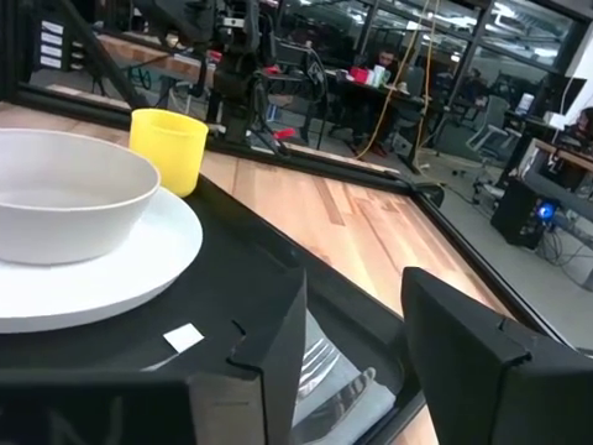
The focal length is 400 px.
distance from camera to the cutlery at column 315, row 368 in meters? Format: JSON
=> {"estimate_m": 0.31}
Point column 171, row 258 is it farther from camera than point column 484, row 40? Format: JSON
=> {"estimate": false}
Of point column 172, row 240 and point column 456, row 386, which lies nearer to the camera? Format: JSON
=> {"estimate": "point column 456, row 386"}
